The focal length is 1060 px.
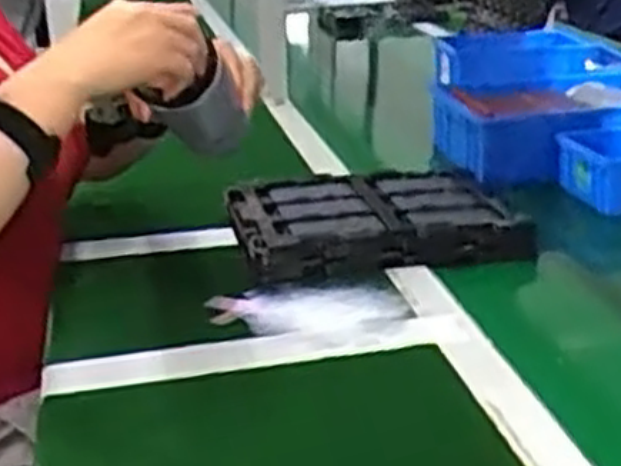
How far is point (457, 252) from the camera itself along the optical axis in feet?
3.302

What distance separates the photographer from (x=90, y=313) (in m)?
0.969

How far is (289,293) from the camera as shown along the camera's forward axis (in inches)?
37.16

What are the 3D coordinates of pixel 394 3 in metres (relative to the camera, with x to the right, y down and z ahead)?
(0.191, -0.519, 2.386)

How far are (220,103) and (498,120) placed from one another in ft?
1.432

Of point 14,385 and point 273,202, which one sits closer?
point 14,385

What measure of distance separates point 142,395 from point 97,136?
0.377 metres

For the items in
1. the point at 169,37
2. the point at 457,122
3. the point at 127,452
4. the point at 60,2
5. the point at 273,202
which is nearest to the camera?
the point at 127,452

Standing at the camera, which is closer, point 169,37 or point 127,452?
point 127,452

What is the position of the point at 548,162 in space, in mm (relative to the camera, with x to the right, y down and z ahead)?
(281, -83, 1233)

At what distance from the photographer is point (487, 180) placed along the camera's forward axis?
49.82 inches

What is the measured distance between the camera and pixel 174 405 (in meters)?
0.791

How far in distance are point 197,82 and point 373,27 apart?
4.529ft

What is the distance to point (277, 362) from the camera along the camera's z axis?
843 millimetres

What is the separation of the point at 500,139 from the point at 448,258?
0.920 feet

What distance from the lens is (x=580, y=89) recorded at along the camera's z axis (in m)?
1.382

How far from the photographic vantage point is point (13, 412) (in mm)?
972

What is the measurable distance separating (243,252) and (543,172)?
0.422 metres

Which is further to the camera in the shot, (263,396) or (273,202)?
(273,202)

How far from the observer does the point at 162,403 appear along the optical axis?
2.606 ft

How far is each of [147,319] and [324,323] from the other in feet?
0.556

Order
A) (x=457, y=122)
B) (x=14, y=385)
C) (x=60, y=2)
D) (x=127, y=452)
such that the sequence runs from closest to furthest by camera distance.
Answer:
(x=127, y=452) → (x=14, y=385) → (x=457, y=122) → (x=60, y=2)

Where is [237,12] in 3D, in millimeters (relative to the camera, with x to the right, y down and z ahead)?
(-190, -578, 2783)
